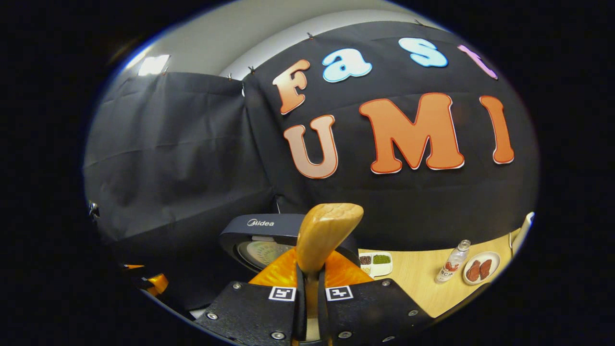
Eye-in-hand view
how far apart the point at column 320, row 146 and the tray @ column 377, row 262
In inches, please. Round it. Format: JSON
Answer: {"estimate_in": 24}
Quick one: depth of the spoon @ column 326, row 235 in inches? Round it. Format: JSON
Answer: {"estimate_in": 3}
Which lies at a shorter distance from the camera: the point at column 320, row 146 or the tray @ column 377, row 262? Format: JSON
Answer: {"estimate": "tray @ column 377, row 262"}
